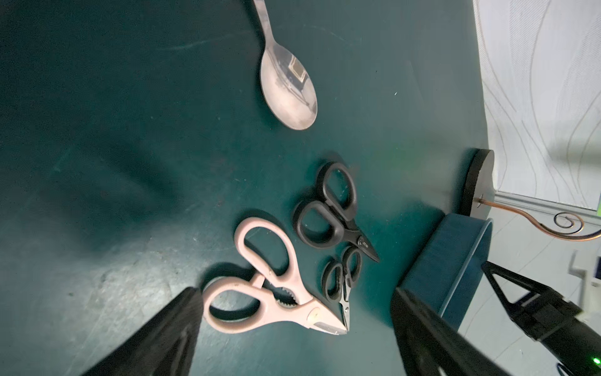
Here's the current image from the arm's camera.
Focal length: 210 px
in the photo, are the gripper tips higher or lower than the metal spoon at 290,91 In the photo, the gripper tips appear lower than the metal spoon at 290,91.
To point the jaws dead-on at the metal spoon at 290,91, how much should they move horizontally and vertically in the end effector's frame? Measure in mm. To center the metal spoon at 290,91 on the tool axis, the gripper moves 5 mm left and 77 mm up.
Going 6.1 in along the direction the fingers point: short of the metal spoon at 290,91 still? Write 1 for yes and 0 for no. 0
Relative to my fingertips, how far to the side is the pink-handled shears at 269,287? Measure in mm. To line the gripper up with the pink-handled shears at 269,287, it needs to move 23 mm left.
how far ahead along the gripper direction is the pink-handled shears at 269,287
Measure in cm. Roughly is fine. The remaining forward travel before the fingers are even with the pink-handled shears at 269,287 is 6 cm.
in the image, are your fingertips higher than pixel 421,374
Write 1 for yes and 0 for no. 1.
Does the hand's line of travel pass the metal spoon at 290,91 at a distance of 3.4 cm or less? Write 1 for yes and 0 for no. 0
